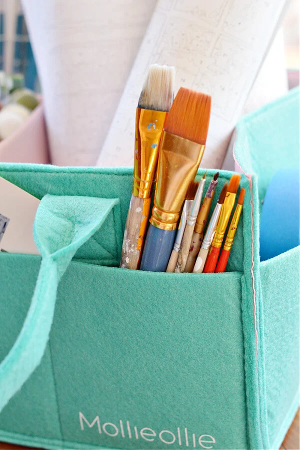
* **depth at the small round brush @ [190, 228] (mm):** 346
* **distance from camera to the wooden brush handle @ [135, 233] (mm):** 355
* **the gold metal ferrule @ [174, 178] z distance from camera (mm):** 337
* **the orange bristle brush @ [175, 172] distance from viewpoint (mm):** 336
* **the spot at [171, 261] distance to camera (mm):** 357
